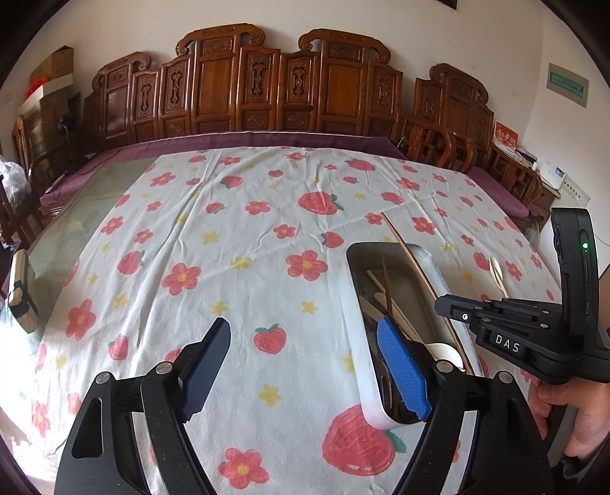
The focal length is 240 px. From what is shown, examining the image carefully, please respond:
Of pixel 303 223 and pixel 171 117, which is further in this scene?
pixel 171 117

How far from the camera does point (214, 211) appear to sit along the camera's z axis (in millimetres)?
388

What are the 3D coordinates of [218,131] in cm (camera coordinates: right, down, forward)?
(-47.7, -70.9, 109.9)

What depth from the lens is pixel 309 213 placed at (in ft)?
1.32

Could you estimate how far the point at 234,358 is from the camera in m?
0.22

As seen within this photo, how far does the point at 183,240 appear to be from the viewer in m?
0.33

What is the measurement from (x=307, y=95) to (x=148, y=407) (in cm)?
134.8

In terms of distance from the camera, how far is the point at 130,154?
0.90m

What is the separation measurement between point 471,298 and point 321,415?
28.3 centimetres

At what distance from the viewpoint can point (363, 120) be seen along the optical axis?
1.12 m

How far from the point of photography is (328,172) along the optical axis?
52.6 centimetres

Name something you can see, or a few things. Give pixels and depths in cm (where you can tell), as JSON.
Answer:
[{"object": "held chopstick", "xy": [419, 270]}, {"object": "white cloth", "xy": [229, 247], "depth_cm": 32.9}]

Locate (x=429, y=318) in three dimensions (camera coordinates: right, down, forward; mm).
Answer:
(163, 77, 270)

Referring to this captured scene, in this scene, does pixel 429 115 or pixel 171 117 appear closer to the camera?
pixel 171 117

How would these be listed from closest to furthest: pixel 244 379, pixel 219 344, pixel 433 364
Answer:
pixel 433 364 < pixel 219 344 < pixel 244 379

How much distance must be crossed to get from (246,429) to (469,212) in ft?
2.12

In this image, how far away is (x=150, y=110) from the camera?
949mm

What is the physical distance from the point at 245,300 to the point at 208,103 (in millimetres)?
1249
